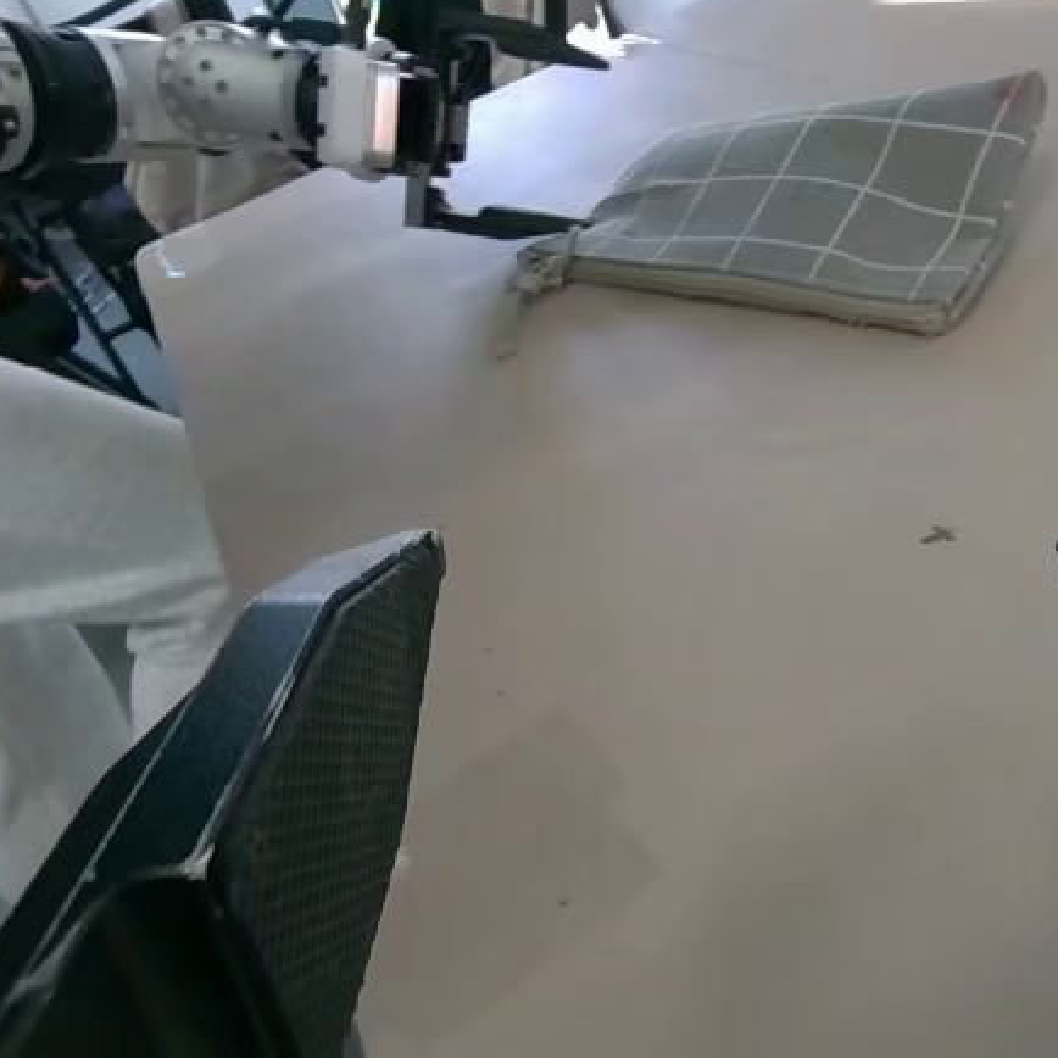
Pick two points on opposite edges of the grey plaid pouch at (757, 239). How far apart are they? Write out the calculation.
Physical span ≈ 21.1 cm
Opposite edges: (527, 279), (1010, 197)
Apparent span = √((1010 - 527)² + (279 - 197)²) = 490 px
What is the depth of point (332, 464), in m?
0.380
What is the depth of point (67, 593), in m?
0.653
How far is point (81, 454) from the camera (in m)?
0.672
